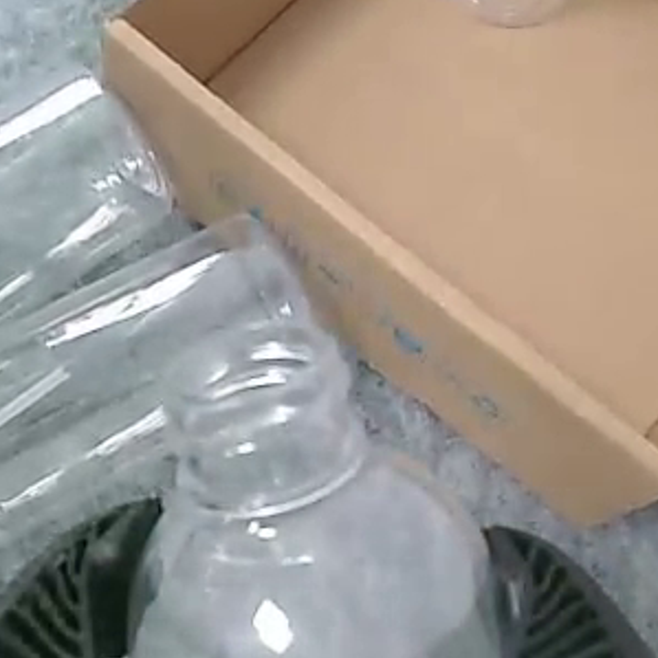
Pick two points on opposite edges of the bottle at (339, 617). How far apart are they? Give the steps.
Physical size ≈ 4.4 cm
Edge pixels: (133, 617), (496, 617)
Size in the image = 496 − 133 = 363 px
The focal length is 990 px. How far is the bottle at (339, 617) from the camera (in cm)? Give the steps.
Depth = focal length × physical size / size in the image = 990 × 4.4 / 363 = 12.0 cm
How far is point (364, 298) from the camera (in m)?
0.224
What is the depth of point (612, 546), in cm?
24.3
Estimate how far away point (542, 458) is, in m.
0.224
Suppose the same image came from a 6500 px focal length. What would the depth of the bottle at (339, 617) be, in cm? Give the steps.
Depth = focal length × physical size / size in the image = 6500 × 4.4 / 363 = 78.8 cm
